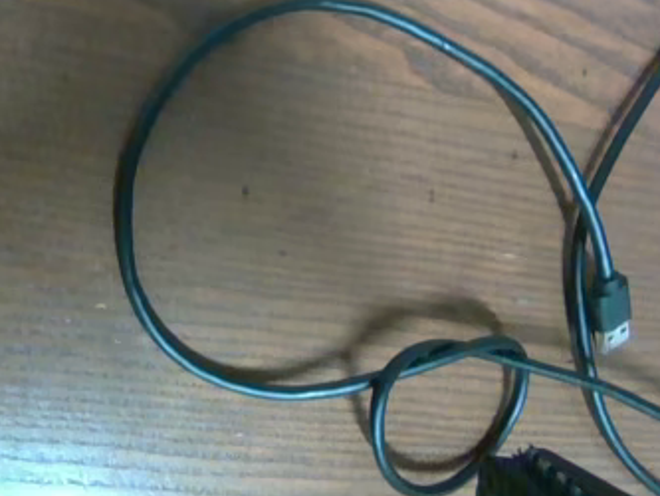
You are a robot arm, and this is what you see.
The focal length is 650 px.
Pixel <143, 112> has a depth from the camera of eighteen centimetres.
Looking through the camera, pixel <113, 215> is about eighteen centimetres away.
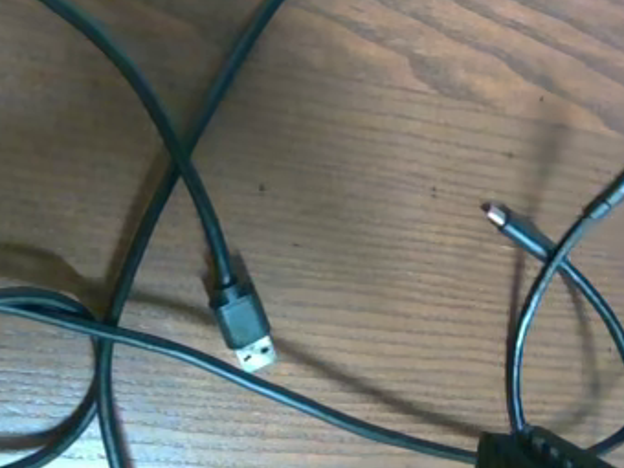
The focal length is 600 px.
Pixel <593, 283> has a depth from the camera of twenty-six centimetres.
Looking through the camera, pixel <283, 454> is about twenty centimetres away.
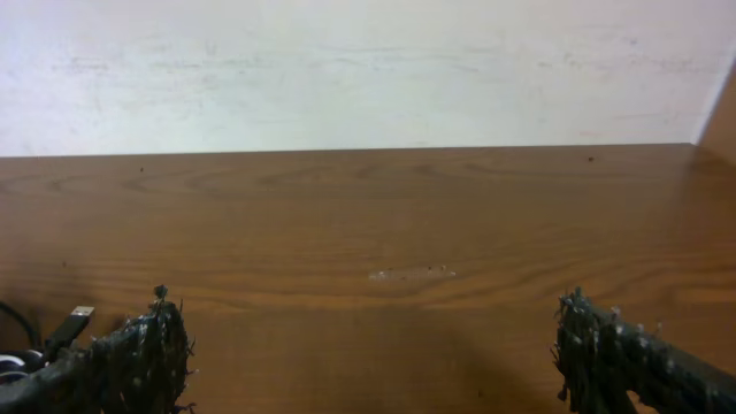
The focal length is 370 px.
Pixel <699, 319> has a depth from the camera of thirty centimetres.
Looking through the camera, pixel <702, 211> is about forty-two centimetres away.
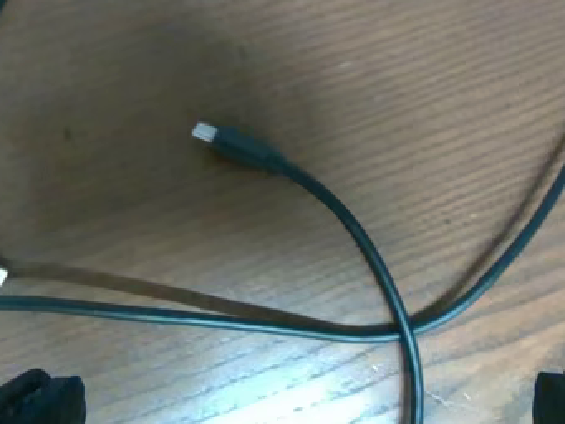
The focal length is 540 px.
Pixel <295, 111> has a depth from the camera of twenty centimetres.
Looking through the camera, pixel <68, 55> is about nineteen centimetres away.
